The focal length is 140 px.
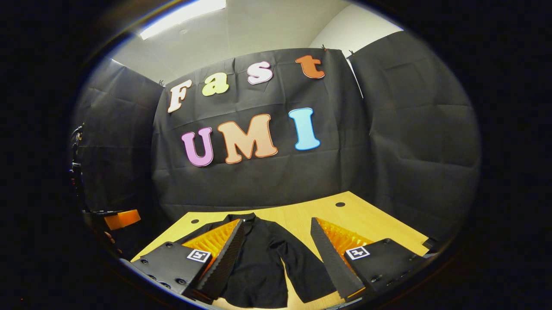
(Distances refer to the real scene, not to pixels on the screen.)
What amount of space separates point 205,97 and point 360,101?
112.7 cm

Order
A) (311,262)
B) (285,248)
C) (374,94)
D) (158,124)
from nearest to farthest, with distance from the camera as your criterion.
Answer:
(311,262) → (285,248) → (374,94) → (158,124)

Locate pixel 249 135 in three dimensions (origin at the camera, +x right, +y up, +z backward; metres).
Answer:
(-0.150, 0.238, -0.878)

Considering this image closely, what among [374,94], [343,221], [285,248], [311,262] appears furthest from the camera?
[374,94]

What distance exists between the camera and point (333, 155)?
839mm

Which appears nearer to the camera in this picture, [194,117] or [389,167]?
[389,167]

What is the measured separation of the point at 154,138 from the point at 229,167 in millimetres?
765

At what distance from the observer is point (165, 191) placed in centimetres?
96.8

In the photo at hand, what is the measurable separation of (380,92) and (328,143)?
1.895 feet

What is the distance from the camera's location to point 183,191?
3.168 ft

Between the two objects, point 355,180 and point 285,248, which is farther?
point 355,180

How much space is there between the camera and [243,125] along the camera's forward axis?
0.872 m

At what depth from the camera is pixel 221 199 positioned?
95.4cm

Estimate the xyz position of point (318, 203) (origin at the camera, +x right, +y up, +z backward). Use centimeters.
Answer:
(25.1, -22.2, -73.8)

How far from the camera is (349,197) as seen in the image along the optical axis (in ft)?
2.359

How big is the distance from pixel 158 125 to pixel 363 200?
1.578m

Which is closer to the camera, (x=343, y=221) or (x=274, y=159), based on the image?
(x=343, y=221)

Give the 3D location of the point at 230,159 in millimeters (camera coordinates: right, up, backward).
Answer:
(-281, 72, -907)

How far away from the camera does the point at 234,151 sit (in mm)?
898

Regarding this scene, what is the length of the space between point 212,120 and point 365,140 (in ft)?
3.496

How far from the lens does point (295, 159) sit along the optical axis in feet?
2.876

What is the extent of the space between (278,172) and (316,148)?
0.963ft

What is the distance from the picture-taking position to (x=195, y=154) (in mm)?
923
